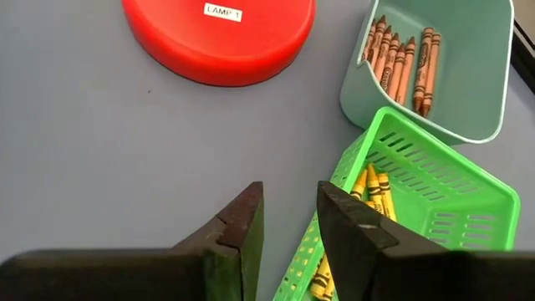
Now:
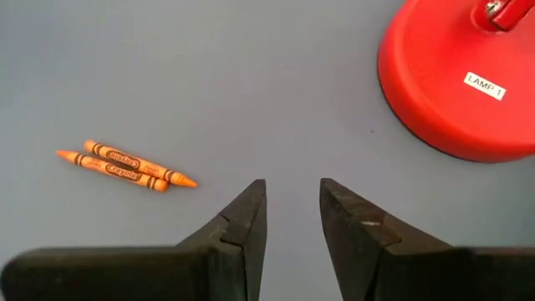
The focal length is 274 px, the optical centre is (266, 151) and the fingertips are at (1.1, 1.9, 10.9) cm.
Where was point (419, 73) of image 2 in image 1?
[164, 16]
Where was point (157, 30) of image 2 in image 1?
out of view
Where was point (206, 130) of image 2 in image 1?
out of view
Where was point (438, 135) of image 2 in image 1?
[209, 72]
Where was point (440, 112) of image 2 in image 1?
[198, 49]
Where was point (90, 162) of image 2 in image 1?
out of view
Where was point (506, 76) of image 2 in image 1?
out of view
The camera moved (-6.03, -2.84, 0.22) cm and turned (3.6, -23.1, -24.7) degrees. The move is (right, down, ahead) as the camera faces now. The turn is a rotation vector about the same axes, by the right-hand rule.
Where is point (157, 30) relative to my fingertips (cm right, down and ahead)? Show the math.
In image 1: out of view, so can't triangulate
Depth ≈ 23.5 cm
Right of the camera ≈ -9.5 cm
Down from the camera ≈ -10.4 cm
From the fingertips = (right, down, depth) − fingertips = (-9.5, -10.4, 23.5) − (1.1, 1.9, 10.9) = (-10.6, -12.3, 12.6) cm
Between the fingers? no
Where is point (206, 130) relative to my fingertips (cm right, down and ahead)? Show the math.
In image 1: out of view, so can't triangulate
Depth ≈ 21.0 cm
Right of the camera = (x − centre x) × depth / focal length = (206 − 266) × 21.0 / 274 = -4.6 cm
Down from the camera = (y − centre y) × depth / focal length = (130 − 151) × 21.0 / 274 = -1.6 cm
From the fingertips = (right, down, depth) − fingertips = (-4.6, -1.6, 21.0) − (1.1, 1.9, 10.9) = (-5.7, -3.5, 10.1) cm
Between the fingers? no
